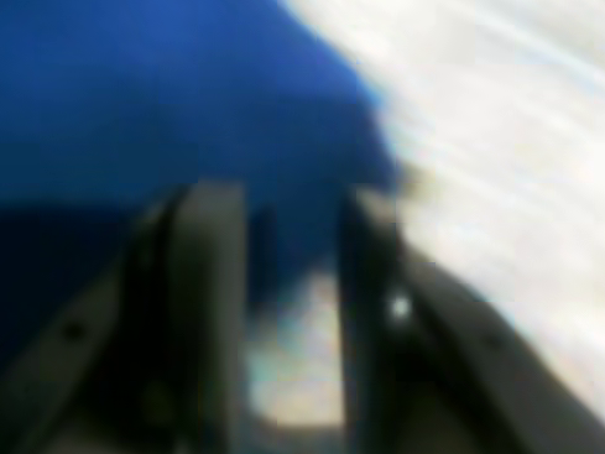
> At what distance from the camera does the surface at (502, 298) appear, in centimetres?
24.4 cm
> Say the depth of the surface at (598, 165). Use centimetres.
24.6 cm
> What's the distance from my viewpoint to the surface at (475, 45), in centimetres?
22.6 cm
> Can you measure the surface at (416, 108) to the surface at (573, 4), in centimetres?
6.4 cm
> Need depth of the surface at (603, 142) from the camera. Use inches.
9.6 in
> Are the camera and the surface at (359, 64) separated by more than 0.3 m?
No
